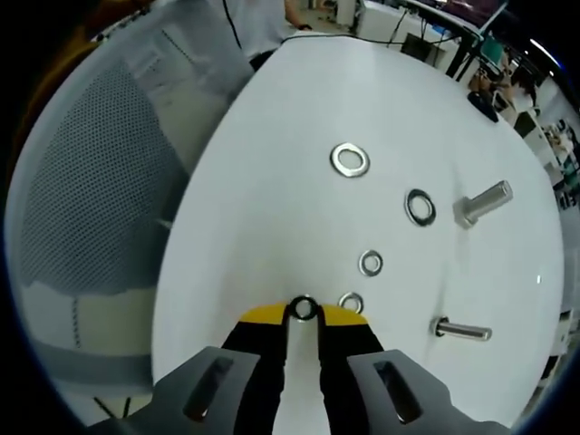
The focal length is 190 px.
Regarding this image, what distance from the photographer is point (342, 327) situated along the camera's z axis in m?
0.079

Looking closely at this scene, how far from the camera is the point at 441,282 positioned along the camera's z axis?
12.4 cm

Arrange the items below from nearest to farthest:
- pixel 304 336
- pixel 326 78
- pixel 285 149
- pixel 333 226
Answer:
1. pixel 304 336
2. pixel 333 226
3. pixel 285 149
4. pixel 326 78

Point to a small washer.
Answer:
(304, 309)

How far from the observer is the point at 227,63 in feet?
0.583

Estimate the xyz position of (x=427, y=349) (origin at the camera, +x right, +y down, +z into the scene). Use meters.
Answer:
(0.111, 0.108, 0.107)

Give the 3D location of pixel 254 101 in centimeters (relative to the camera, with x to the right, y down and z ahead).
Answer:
(-4.7, -13.6, 18.2)

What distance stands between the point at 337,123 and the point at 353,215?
3.79 inches

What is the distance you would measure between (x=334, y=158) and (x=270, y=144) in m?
0.058

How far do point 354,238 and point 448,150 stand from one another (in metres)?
0.173

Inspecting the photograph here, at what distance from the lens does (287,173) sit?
0.152m

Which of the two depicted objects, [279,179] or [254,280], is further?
[279,179]

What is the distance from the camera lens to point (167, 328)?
4.44 inches

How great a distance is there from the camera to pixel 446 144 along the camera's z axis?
0.169m

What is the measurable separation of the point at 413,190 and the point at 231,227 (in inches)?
6.14

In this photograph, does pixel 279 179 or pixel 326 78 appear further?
pixel 326 78

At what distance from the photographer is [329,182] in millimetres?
149

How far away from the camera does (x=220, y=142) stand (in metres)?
0.164

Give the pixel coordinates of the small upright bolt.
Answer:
(463, 330)
